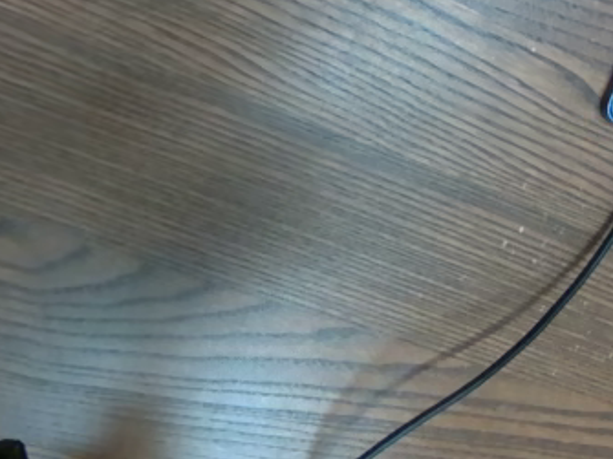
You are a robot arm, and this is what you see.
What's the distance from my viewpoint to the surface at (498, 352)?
Its depth is about 12.7in.
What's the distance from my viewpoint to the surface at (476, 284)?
Its depth is about 12.2in.
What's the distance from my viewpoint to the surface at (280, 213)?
Its depth is about 11.5in.
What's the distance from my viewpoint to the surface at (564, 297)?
Its depth is about 12.3in.
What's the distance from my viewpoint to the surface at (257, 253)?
Its depth is about 11.7in.
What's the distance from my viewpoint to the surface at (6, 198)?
Its depth is about 11.0in.
